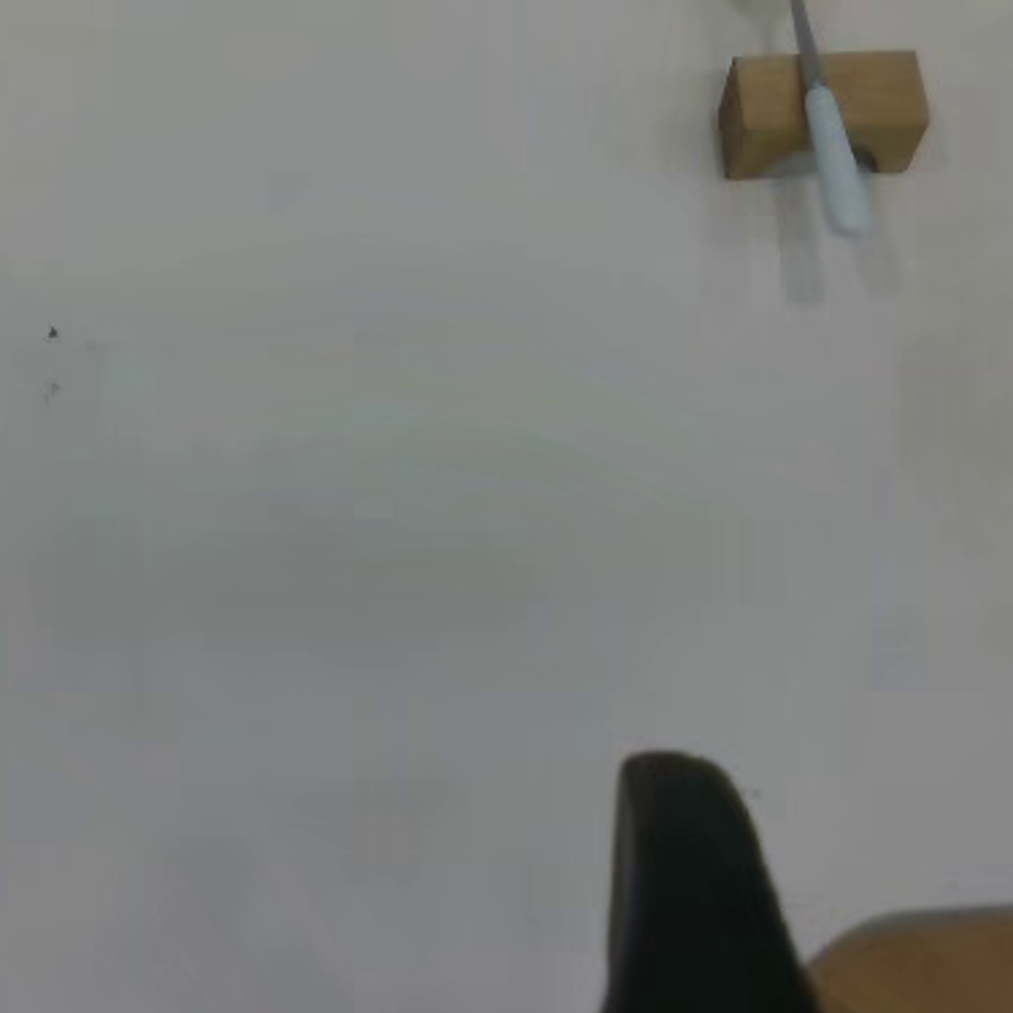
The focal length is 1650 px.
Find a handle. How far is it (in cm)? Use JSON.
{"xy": [844, 190], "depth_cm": 51.9}
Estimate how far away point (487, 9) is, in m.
0.603
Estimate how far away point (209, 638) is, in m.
0.499
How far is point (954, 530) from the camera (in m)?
0.504
